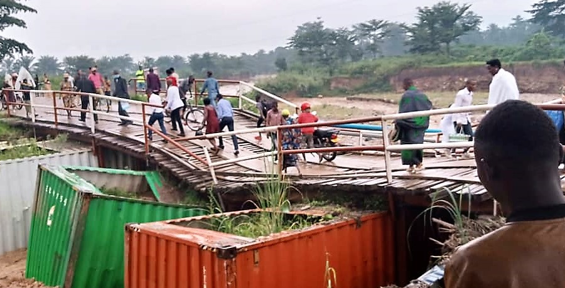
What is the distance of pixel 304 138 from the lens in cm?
944

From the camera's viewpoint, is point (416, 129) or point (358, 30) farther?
point (358, 30)

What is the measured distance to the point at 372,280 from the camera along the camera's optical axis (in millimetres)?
6535

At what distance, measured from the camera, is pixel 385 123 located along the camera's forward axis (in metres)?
6.44

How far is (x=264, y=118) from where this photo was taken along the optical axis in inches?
518

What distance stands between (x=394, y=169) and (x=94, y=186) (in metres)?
5.18

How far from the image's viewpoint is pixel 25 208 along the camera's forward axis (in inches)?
422

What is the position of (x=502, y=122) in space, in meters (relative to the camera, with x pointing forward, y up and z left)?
(1.64, 0.06, -0.63)

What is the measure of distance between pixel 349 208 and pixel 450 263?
5.37 meters

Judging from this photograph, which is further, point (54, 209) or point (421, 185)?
point (54, 209)

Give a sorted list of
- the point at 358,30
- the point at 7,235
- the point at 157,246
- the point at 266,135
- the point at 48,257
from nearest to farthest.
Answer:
the point at 157,246
the point at 48,257
the point at 7,235
the point at 266,135
the point at 358,30

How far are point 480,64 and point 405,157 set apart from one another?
35.0 m

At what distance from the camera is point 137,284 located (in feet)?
20.5

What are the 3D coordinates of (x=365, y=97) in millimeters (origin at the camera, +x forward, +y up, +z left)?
(39397, 3185, -5703)

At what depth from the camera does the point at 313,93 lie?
43519mm

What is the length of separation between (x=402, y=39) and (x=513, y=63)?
4206 centimetres

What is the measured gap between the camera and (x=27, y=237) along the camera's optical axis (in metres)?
10.8

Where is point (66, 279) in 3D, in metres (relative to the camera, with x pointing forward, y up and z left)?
(7.66, -1.81, 2.88)

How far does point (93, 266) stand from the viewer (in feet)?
25.1

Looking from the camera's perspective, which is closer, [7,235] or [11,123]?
[7,235]

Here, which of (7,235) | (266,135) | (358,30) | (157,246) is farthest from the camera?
(358,30)

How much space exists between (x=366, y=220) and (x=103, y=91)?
11.5 meters

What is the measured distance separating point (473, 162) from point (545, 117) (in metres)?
5.69
